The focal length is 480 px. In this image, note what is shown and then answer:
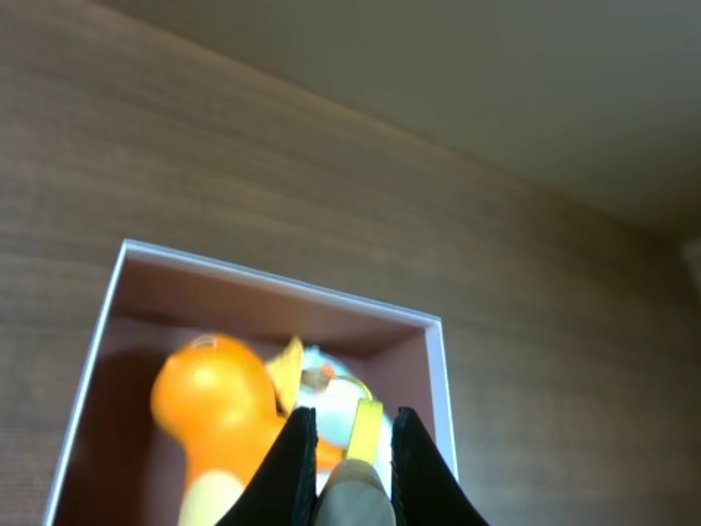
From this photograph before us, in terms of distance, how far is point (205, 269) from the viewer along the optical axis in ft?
0.79

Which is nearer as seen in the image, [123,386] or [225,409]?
[225,409]

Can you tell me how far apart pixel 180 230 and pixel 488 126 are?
1.229 ft

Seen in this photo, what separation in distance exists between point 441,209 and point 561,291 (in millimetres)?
190

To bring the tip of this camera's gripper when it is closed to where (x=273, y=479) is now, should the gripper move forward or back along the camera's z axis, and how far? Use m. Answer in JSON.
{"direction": "back", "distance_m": 0.030}

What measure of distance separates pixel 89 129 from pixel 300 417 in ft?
1.08

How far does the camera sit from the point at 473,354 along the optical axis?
17.37 inches

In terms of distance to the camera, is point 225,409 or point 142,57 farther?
point 142,57

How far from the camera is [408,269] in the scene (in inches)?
17.49

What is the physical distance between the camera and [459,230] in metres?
0.51

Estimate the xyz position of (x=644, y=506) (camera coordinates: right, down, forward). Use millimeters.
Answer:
(303, 250, 477)

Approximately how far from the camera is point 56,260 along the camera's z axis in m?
0.29

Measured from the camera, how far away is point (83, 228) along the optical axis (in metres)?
0.31

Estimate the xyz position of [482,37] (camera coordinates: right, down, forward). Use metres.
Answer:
(0.124, -0.211, 0.440)

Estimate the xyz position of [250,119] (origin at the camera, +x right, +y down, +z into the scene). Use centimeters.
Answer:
(-8.9, -12.8, 42.3)

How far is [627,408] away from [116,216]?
559 millimetres

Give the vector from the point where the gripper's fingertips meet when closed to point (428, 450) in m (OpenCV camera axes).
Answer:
(0.012, -0.005, -0.022)

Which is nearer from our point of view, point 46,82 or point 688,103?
point 46,82

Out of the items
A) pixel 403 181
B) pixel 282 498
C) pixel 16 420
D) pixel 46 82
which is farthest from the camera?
pixel 403 181

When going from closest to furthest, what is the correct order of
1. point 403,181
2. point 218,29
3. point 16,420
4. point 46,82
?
point 16,420, point 46,82, point 218,29, point 403,181

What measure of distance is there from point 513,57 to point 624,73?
127 mm

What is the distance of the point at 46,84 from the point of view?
1.102 feet

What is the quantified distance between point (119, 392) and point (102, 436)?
0.03 metres

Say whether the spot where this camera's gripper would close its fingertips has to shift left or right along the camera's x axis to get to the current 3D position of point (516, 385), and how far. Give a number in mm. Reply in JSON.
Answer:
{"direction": "right", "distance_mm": 159}

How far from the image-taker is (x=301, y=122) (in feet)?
1.50

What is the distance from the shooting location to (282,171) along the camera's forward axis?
41.6cm

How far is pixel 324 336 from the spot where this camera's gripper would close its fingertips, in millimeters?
228
